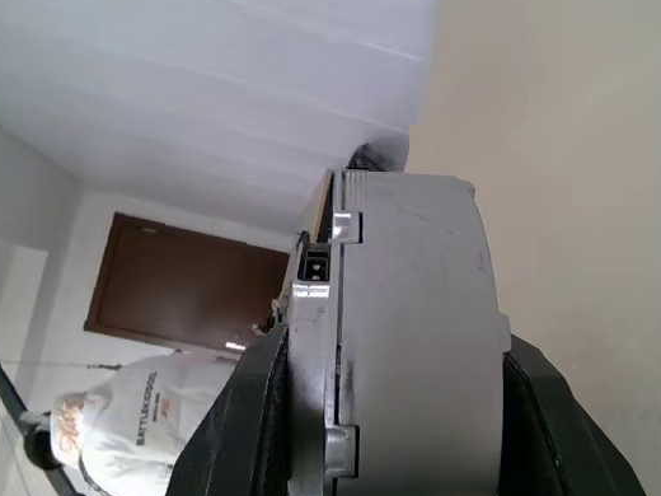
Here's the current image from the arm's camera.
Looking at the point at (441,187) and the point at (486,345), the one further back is the point at (441,187).
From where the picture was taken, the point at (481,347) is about 7.0 cm away.
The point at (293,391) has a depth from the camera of 7.7 cm.
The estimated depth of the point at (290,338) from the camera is 8.0 cm.
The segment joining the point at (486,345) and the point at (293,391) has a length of 3.0 cm.
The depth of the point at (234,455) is 6.2 cm.
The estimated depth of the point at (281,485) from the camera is 7.3 cm.
